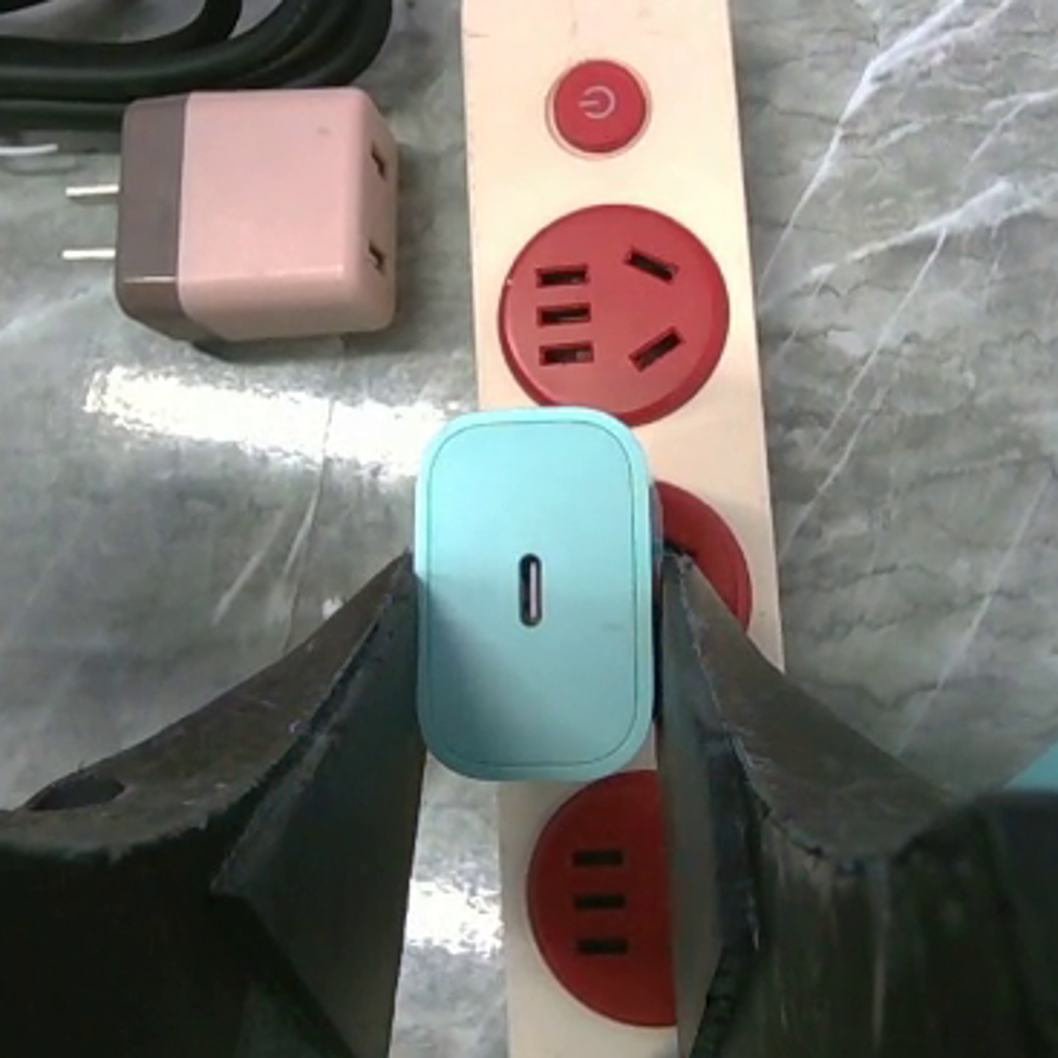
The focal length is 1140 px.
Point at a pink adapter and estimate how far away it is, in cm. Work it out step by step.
Pixel: (258, 214)
Endpoints: (119, 216), (396, 216)
Apparent size = 396 - 119 = 277 px
Actual size ~ 4.8 cm
Distance = focal length * actual size / apparent size = 1140 * 4.8 / 277 = 19.8 cm
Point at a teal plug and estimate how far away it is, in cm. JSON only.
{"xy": [537, 589], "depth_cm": 13.1}
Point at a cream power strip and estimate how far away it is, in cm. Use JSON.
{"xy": [612, 301], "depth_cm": 17.8}
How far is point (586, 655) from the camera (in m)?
0.129
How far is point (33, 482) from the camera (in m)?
0.221
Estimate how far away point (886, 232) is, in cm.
20.8
